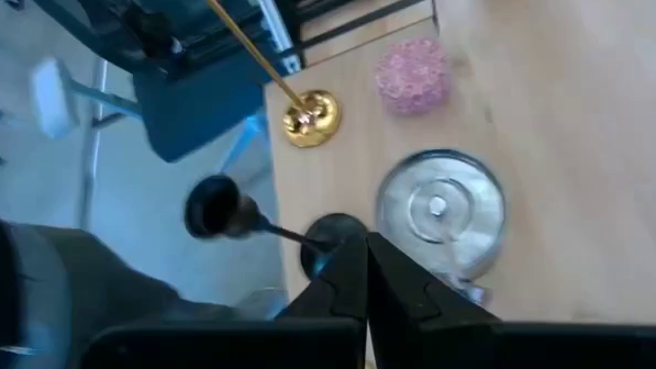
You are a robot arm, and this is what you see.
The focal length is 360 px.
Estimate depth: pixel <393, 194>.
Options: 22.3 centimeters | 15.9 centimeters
22.3 centimeters
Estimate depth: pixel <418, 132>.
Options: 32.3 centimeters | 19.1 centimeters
32.3 centimeters
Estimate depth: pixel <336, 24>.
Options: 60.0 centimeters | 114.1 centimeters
60.0 centimeters
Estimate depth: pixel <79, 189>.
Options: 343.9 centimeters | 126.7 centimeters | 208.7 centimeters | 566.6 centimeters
208.7 centimeters
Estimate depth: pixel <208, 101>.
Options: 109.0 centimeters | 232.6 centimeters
109.0 centimeters
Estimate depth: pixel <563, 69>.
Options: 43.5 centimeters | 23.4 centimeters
43.5 centimeters
